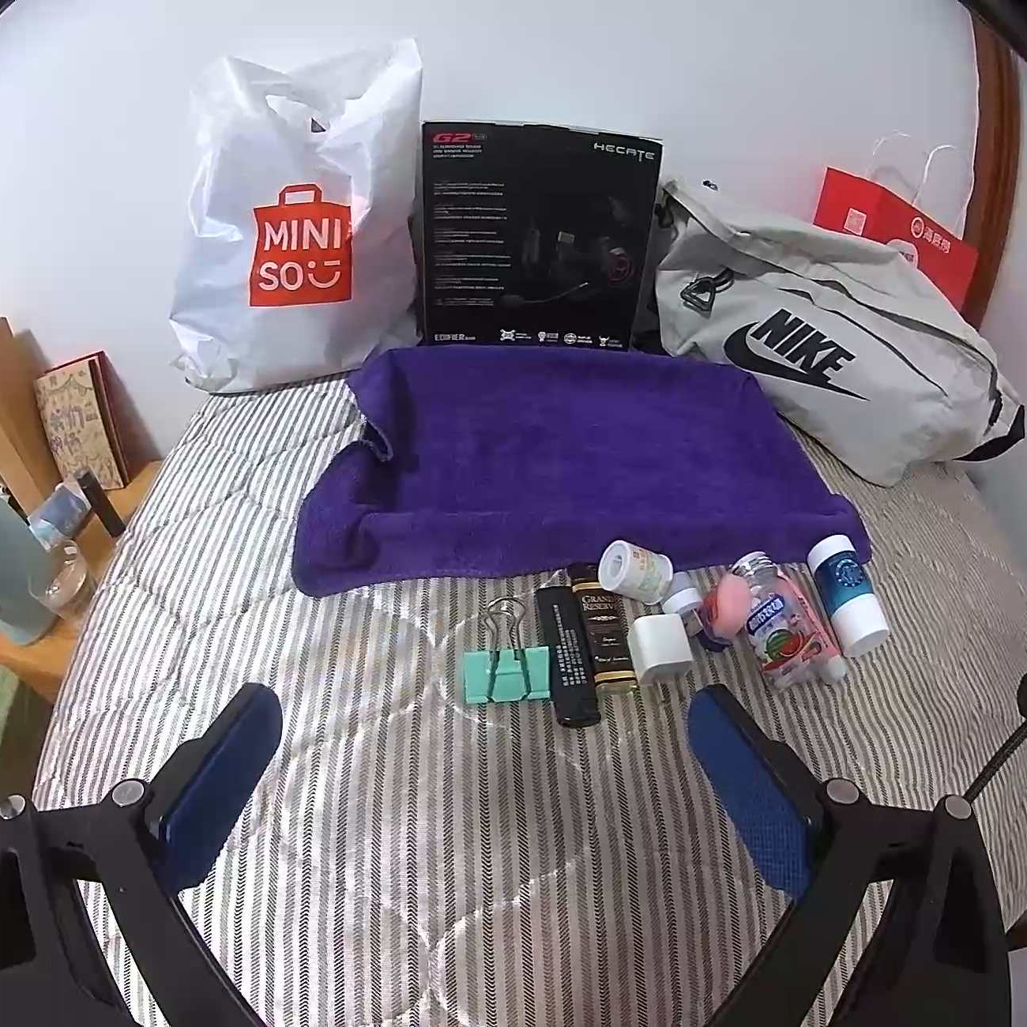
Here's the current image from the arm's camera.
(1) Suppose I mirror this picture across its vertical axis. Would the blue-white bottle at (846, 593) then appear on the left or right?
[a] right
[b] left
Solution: b
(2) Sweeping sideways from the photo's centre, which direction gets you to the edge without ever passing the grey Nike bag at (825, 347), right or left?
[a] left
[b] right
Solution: a
